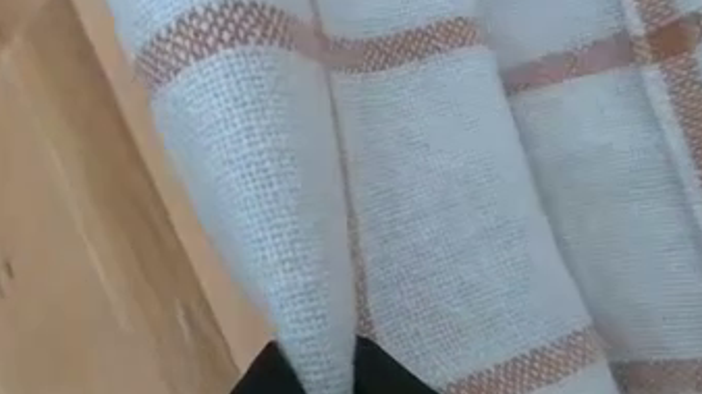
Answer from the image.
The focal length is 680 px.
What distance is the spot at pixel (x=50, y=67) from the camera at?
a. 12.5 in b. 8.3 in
b

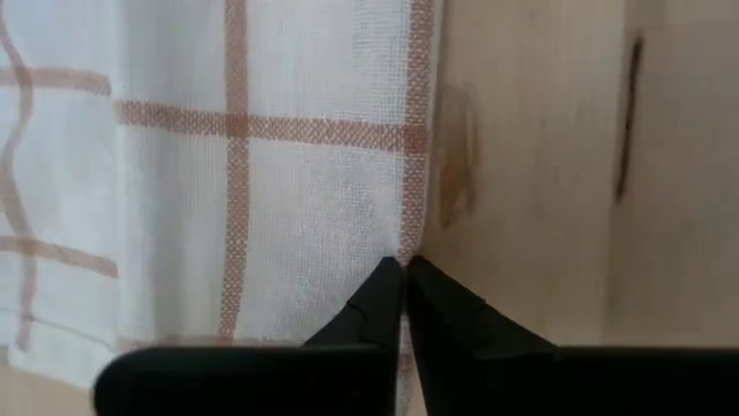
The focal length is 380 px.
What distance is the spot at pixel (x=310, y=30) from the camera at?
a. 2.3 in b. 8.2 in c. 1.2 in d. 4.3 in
d

